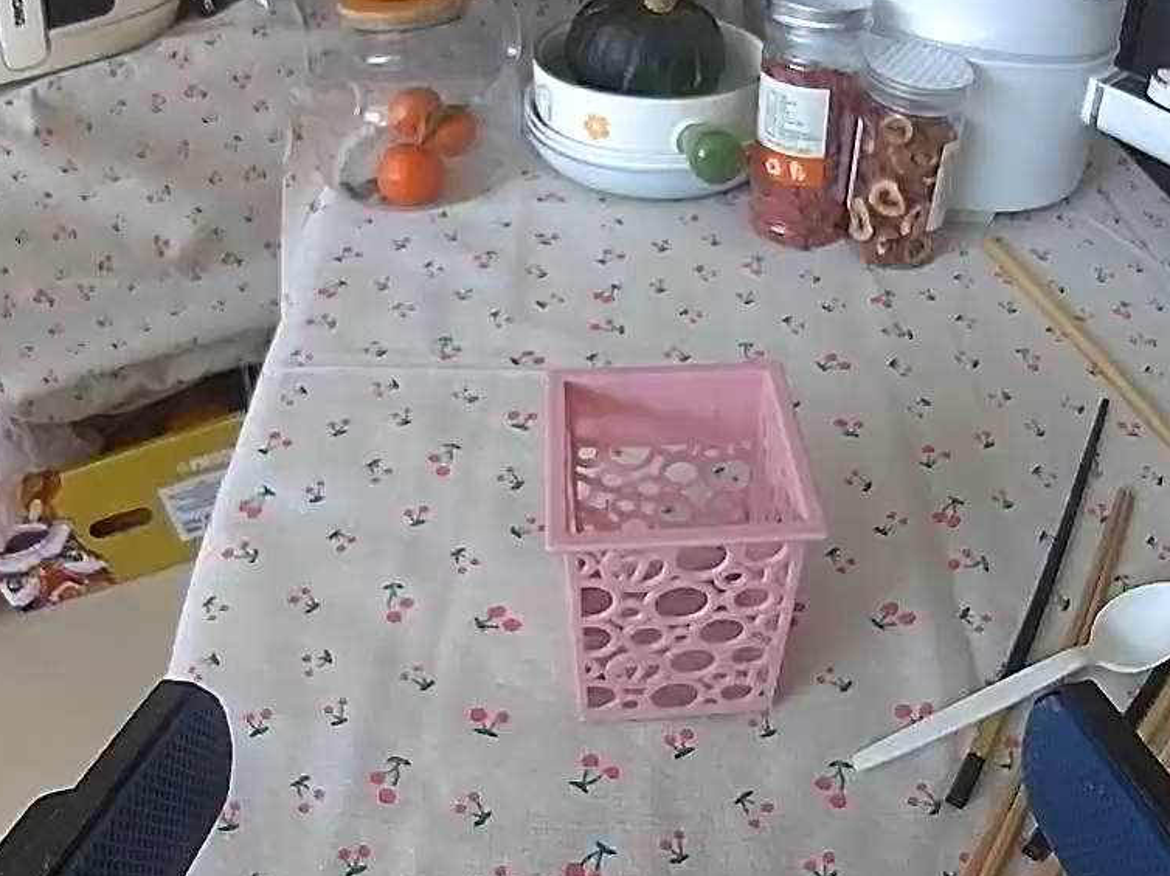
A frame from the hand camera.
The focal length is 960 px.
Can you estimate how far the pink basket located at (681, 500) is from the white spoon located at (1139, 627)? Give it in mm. 193 mm
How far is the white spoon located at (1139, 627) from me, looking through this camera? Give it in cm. 33.8 cm
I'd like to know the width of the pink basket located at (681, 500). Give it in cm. 7.5 cm
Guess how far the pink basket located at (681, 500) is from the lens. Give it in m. 0.347 m
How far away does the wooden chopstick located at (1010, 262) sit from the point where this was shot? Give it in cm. 53.9 cm
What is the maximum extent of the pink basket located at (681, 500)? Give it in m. 0.120 m
